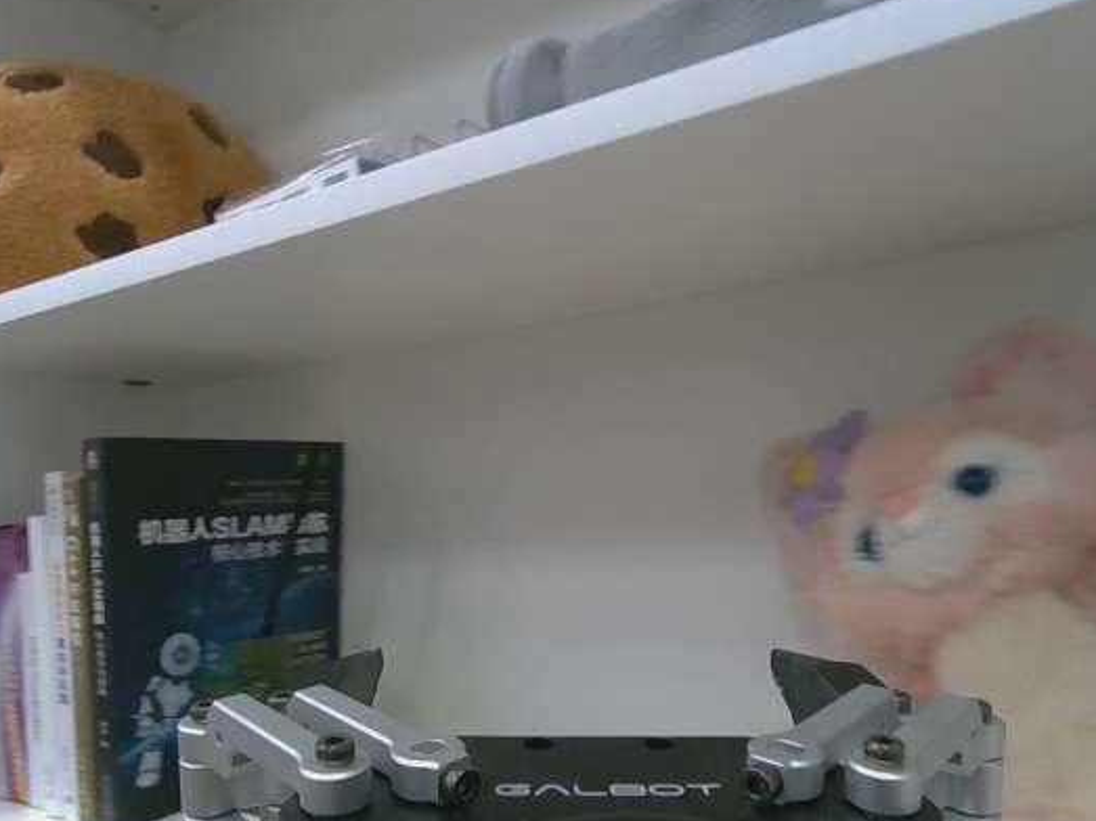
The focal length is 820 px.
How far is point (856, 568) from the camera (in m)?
0.401
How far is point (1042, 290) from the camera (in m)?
0.425
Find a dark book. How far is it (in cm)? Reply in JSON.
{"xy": [210, 533], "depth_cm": 58.2}
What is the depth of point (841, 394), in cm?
47.5
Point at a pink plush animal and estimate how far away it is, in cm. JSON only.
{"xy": [971, 543], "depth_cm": 35.3}
